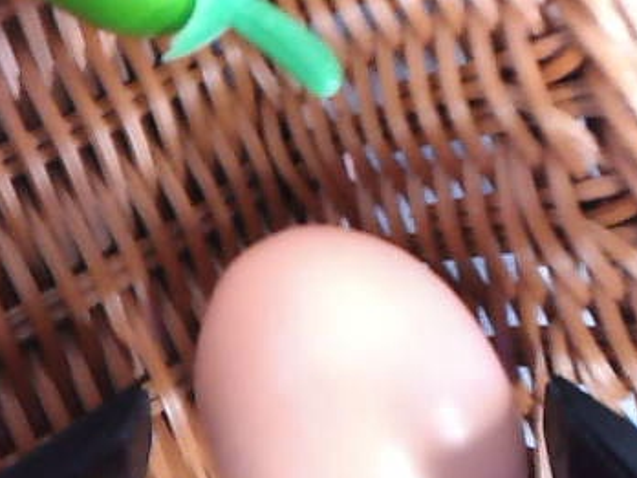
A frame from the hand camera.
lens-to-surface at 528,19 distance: 0.11 metres
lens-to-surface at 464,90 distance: 0.12 metres
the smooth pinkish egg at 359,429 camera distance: 0.11 metres
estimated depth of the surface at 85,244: 0.13 metres
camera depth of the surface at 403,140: 0.12 metres
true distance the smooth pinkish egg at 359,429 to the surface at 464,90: 0.05 metres
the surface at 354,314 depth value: 0.11 metres
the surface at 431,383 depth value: 0.11 metres
